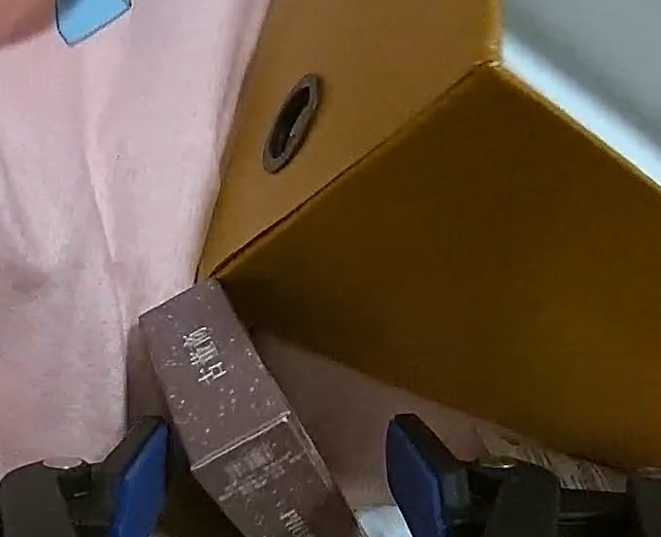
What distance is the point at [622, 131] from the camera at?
372 millimetres.

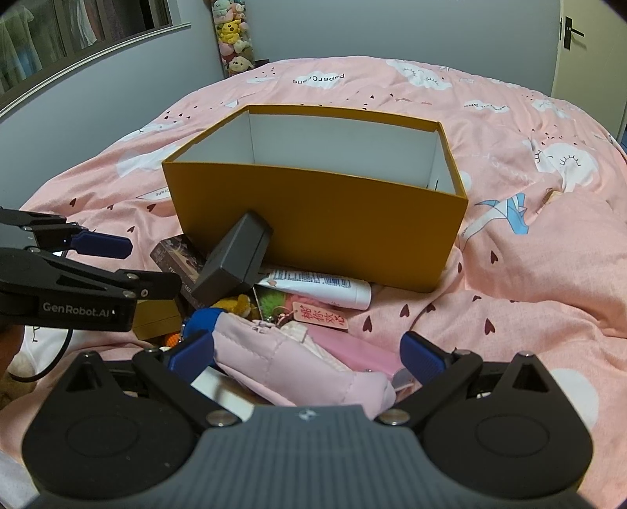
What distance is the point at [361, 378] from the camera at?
123 millimetres.

